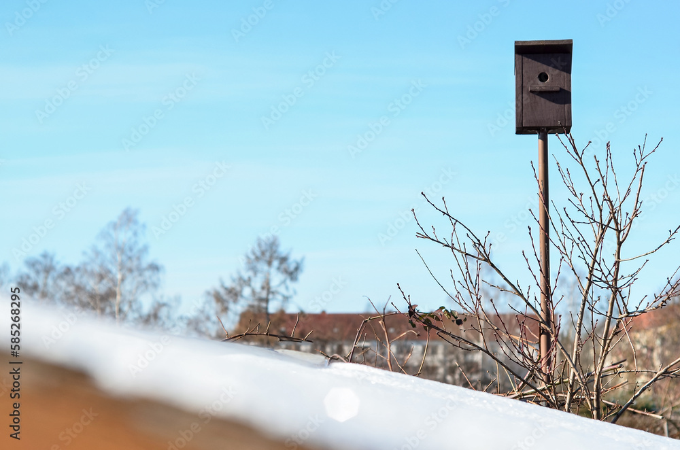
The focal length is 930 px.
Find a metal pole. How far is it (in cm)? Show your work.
Location: (545, 255)
Edge pixels: (542, 128), (547, 381)
Size in pixels = √((547 - 542)² + (381 - 128)²) = 253 px
Physical size ≈ 78.0 cm
Distance from the camera = focal length · physical size / size in pixels = 930 · 78.0 / 253 = 286.7 cm
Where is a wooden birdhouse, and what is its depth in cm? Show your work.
Location: (542, 86)
Edge pixels: (542, 129), (543, 41)
Size in pixels = √((543 - 542)² + (129 - 41)²) = 88 px
Physical size ≈ 30.3 cm
Distance from the camera = focal length · physical size / size in pixels = 930 · 30.3 / 88 = 320.2 cm
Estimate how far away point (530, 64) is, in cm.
320.7
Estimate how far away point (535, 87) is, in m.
3.17
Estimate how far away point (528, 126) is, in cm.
316.9
